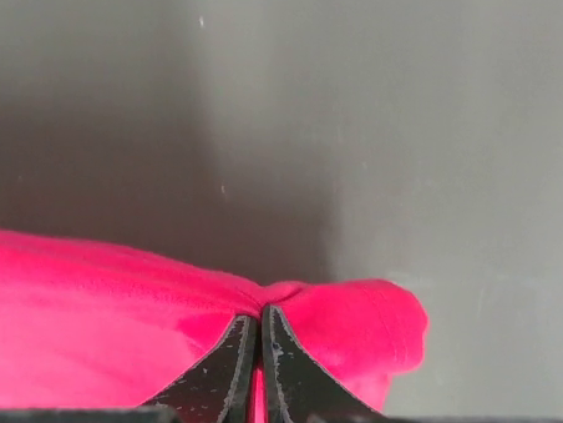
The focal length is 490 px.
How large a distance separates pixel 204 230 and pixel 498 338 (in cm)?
19.1

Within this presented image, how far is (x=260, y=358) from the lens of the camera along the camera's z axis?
0.357 feet

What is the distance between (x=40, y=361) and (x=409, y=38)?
0.243 m

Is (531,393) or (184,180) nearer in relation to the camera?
(184,180)

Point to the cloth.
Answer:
(62, 308)

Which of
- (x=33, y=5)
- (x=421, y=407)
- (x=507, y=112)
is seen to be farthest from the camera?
(x=421, y=407)

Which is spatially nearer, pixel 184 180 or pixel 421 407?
pixel 184 180

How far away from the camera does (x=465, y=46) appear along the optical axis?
25.5 cm

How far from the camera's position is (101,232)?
0.269 meters

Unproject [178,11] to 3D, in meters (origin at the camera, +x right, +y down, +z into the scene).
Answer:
(-0.050, -0.097, 0.244)

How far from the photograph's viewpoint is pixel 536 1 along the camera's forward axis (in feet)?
0.824

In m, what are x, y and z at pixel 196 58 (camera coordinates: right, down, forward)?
(-0.043, -0.076, 0.250)

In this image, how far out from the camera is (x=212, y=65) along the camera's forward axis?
0.251 metres

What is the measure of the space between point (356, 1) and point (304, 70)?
0.133 feet

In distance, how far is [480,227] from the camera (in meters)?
0.279

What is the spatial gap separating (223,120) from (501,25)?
0.148m

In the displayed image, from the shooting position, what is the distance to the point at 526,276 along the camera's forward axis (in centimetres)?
28.8

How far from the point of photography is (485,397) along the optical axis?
0.308 meters
